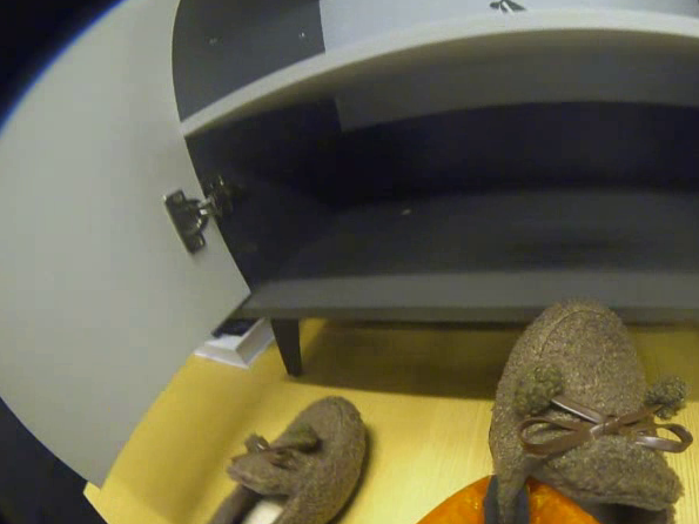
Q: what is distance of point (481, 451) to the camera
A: 23.8 cm
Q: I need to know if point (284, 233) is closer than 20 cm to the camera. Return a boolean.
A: False
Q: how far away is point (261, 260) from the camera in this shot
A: 38.4 cm
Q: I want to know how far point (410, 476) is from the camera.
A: 24.2 cm
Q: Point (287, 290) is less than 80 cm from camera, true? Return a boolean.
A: True
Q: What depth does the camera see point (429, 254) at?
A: 31.5 cm
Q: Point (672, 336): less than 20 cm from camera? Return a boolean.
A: False
